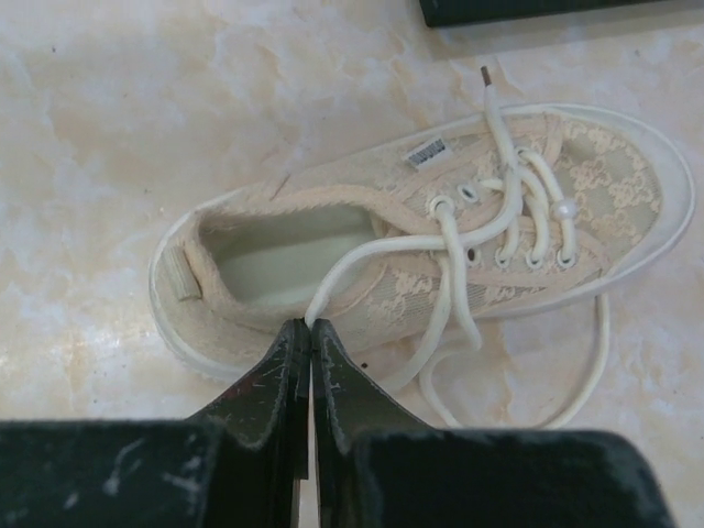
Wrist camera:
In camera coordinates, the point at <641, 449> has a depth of 25 centimeters.
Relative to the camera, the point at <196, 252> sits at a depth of 13 centimeters.
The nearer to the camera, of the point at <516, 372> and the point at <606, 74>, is the point at <516, 372>.
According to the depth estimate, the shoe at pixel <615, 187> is 22 centimeters from the camera.
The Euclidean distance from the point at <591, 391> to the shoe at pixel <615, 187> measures 10 centimeters.
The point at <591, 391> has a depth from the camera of 24 centimeters.
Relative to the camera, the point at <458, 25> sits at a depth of 27 centimeters.
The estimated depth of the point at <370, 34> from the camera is 26 centimeters.
